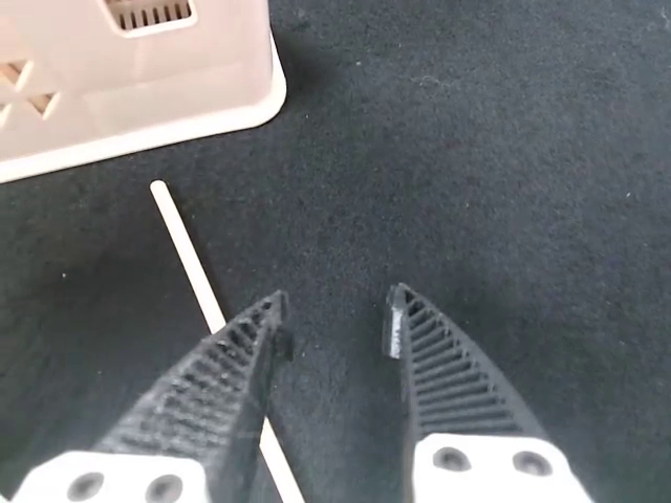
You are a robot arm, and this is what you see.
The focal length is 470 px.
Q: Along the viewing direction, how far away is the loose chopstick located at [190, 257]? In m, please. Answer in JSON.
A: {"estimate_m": 0.175}
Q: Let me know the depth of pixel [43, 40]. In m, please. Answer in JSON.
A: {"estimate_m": 0.128}
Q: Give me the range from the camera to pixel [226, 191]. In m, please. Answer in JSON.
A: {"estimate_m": 0.185}
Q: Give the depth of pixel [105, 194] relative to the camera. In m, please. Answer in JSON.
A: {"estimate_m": 0.183}
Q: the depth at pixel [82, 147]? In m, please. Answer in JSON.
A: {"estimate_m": 0.176}
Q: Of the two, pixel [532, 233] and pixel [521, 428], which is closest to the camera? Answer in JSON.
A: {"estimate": "pixel [521, 428]"}
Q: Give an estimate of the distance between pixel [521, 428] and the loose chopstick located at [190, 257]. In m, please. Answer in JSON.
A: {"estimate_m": 0.129}
